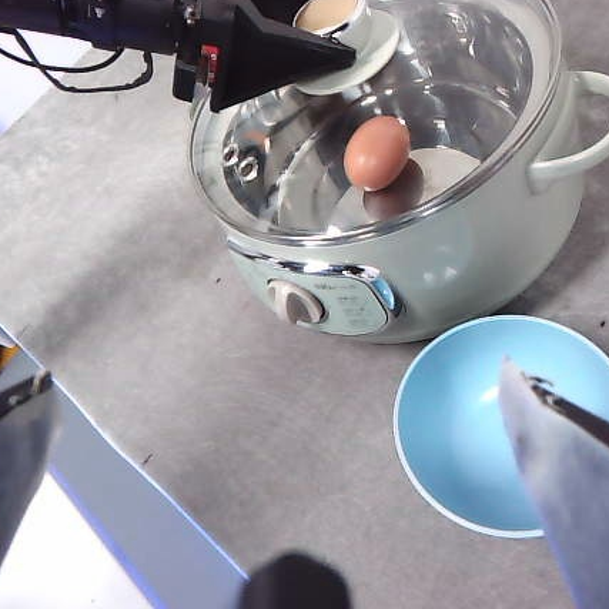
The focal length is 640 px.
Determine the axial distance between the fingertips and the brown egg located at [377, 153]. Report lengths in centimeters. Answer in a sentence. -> The approach-axis offset between the TCP and the brown egg located at [377, 153] is 32.0 cm.
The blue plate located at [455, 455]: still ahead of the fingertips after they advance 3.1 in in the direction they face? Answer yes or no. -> Yes
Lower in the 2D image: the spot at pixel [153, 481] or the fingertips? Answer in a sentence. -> The spot at pixel [153, 481] is lower in the 2D image.
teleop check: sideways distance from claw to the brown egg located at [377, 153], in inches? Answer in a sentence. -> For the fingers to line up with the brown egg located at [377, 153], the hand should shift 2.5 in to the right.
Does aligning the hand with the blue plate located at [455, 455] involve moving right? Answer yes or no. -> Yes
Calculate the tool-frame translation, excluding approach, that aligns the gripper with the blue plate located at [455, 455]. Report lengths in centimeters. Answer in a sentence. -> To line the gripper up with the blue plate located at [455, 455] in its own frame, it should move 9.9 cm to the right and 16.6 cm down.
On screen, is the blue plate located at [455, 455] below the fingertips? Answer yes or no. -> Yes.
